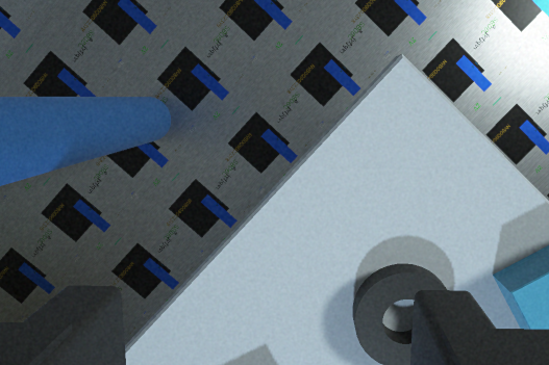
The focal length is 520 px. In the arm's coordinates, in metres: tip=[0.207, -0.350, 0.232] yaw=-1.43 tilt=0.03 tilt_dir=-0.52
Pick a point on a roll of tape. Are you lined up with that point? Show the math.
Roll of tape: pixel (377, 302)
Spot straight below the gripper: (294, 175)
Offset right in the image ~ 0.056 m
Offset up in the image ~ -0.081 m
Image right, in the arm's axes = (cos(yaw), sin(yaw)) = (cos(-1.43), sin(-1.43)) = (0.140, -0.990)
Image up, in the arm's axes = (-sin(yaw), cos(yaw)) = (0.990, 0.140)
Move = offset right * image right + offset up * image up = 0.056 * (0.140, -0.990) + (-0.081) * (0.990, 0.140) = (-0.072, -0.067) m
Goal = tip + move = (0.207, -0.350) + (-0.072, -0.067) = (0.135, -0.417) m
Distance to move = sqrt((-0.072)**2 + (-0.067)**2) = 0.098 m
Lined up (within 0.02 m)? 0.098 >= 0.02, so no
